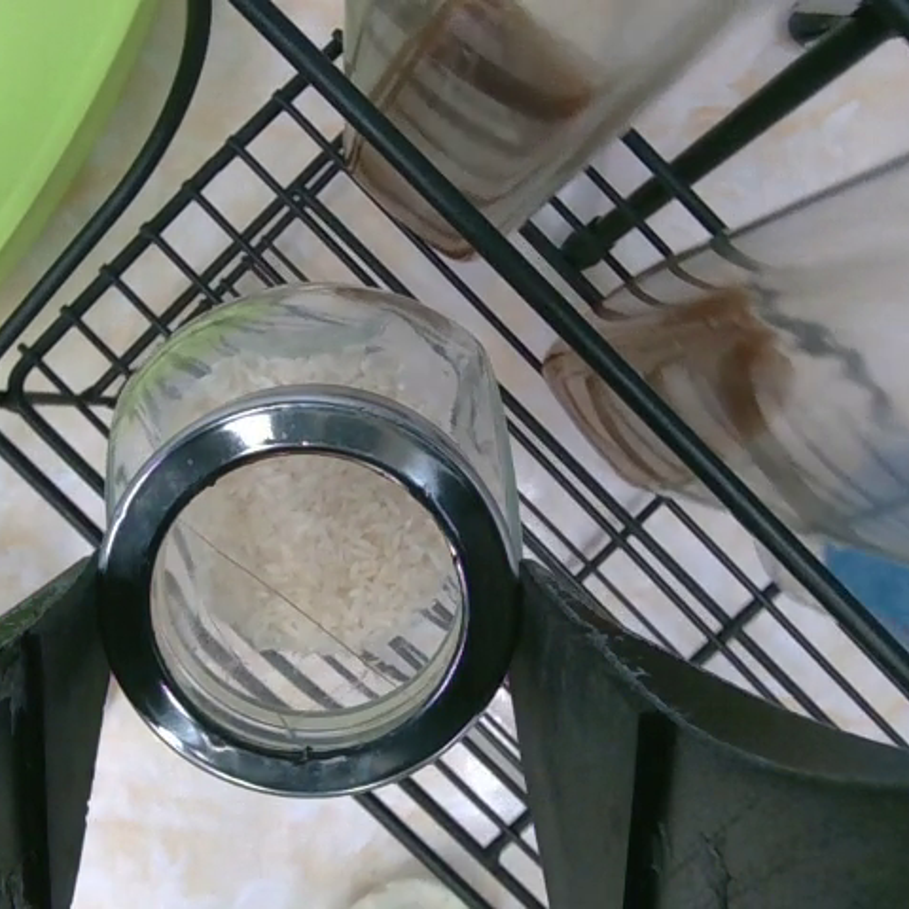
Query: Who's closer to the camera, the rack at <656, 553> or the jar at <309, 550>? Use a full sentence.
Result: Measured from the camera, the closer of the rack at <656, 553> and the jar at <309, 550> is the jar.
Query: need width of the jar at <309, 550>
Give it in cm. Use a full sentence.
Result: In reality, the jar at <309, 550> is 6.4 centimeters wide.
